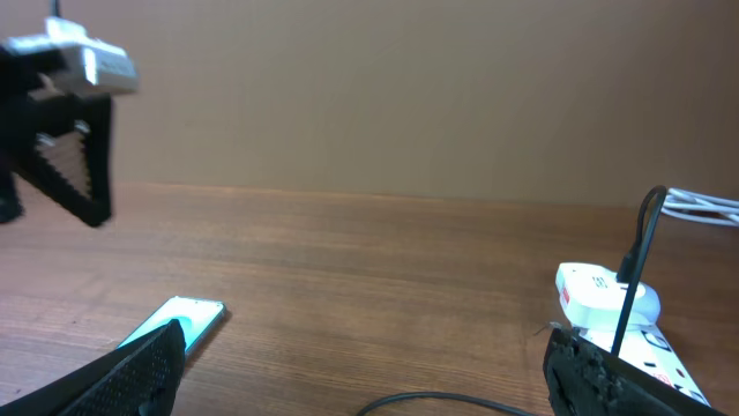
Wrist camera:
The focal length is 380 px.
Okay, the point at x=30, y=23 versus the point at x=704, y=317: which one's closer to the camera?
The point at x=704, y=317.
